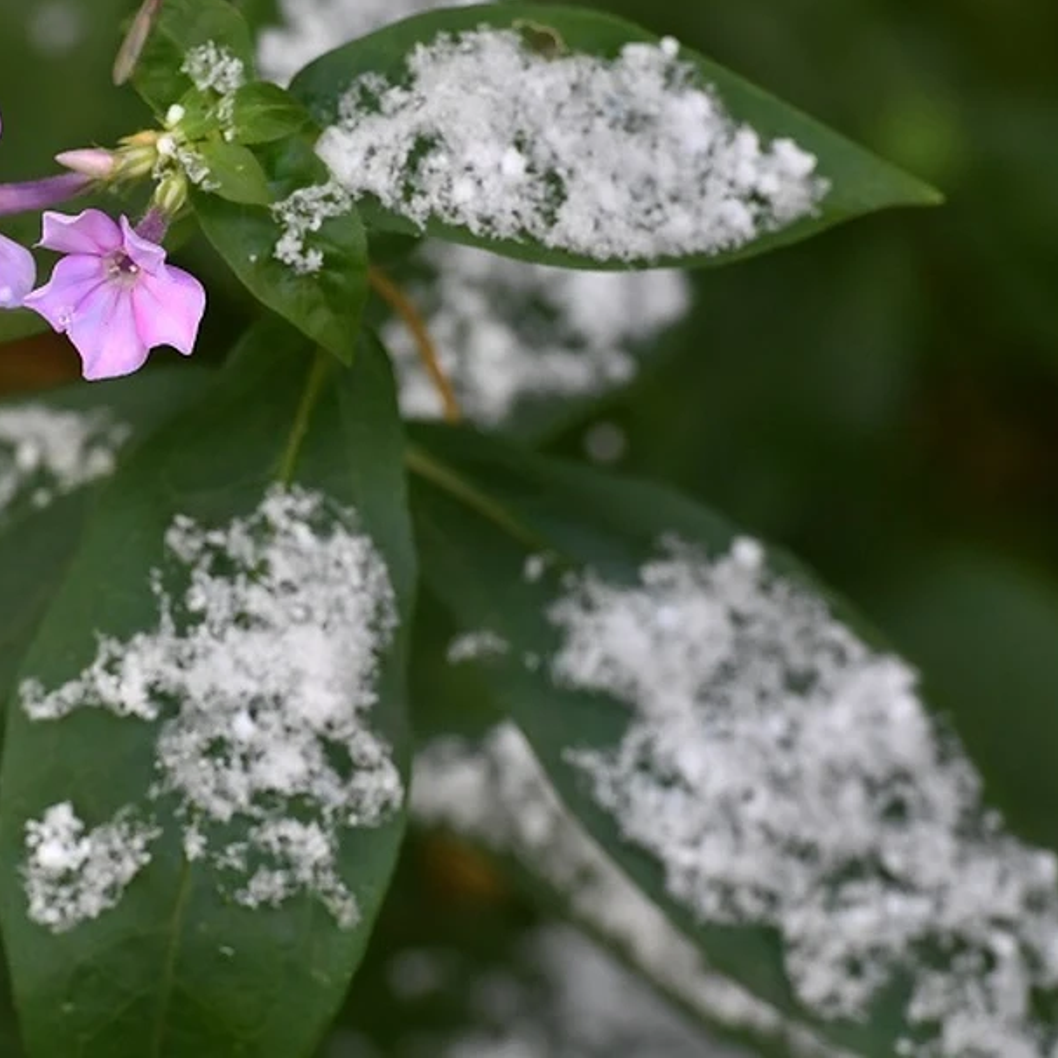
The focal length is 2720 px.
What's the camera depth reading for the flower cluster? Roughly 270 mm from the viewpoint.
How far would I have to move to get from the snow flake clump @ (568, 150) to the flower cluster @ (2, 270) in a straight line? Just about 64 mm.
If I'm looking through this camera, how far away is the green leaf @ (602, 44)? Its depth is about 298 mm.
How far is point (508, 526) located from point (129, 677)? About 58 mm apart.
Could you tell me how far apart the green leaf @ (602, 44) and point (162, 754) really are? They're about 91 mm apart.
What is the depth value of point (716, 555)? 334 mm from the camera.
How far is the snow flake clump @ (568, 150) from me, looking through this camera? The depth is 294 mm.
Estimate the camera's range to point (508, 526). It's about 328 mm away.
